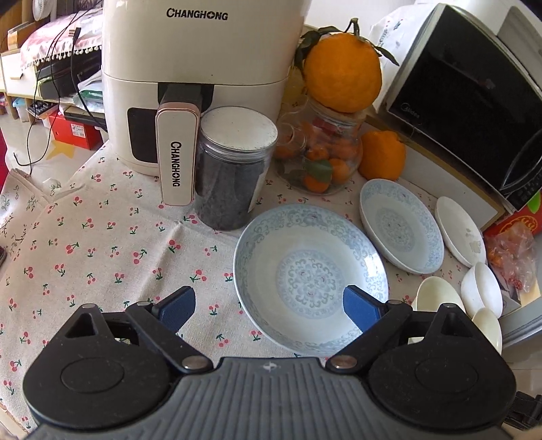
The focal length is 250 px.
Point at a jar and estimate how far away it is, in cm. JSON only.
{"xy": [237, 138], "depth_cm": 18.0}
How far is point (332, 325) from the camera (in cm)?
22.1
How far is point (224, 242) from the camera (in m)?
0.244
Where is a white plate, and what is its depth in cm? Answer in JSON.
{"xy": [296, 259], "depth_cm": 25.6}
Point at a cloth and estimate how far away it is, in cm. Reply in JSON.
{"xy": [108, 245], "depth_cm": 20.6}
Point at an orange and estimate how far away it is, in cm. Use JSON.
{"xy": [341, 67], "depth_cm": 19.5}
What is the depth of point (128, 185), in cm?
25.1
